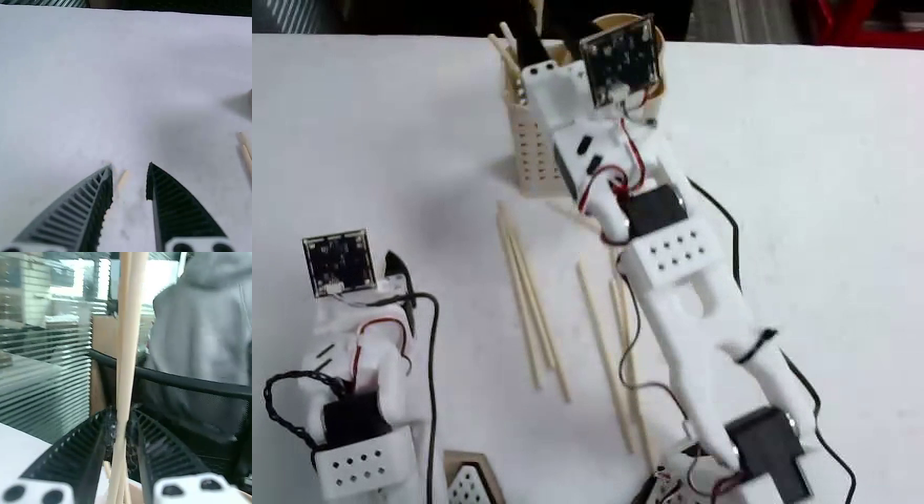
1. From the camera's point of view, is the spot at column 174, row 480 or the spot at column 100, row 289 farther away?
Measured from the camera, the farther of the spot at column 100, row 289 and the spot at column 174, row 480 is the spot at column 100, row 289.
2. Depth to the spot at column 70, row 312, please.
From the look of it, the spot at column 70, row 312 is 102.9 cm from the camera.
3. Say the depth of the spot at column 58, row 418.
The camera depth at the spot at column 58, row 418 is 107.4 cm.
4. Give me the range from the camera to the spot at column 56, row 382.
The spot at column 56, row 382 is at a depth of 103.7 cm.
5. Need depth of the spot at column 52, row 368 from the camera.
From the look of it, the spot at column 52, row 368 is 101.0 cm from the camera.
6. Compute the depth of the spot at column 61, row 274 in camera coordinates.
Looking through the camera, the spot at column 61, row 274 is about 95.8 cm away.
